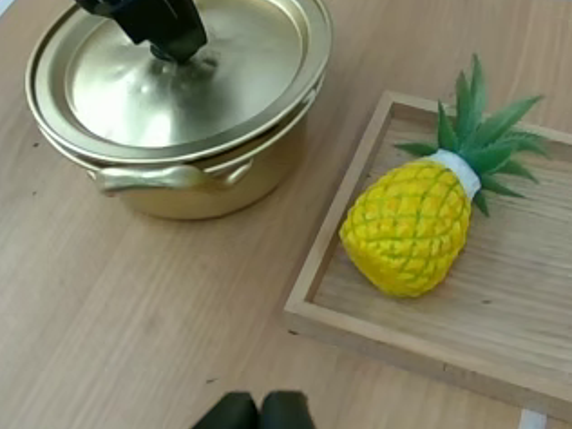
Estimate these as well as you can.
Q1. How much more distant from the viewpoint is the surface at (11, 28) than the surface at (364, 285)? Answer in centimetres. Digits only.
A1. 17.0

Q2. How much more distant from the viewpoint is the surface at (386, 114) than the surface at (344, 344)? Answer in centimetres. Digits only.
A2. 6.0

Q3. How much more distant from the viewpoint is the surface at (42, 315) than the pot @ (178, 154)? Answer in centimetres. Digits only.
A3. 5.3

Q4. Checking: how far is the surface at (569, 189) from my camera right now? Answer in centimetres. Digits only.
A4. 39.4

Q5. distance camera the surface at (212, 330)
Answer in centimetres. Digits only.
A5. 38.2

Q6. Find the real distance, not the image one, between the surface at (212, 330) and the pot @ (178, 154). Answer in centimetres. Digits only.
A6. 9.9

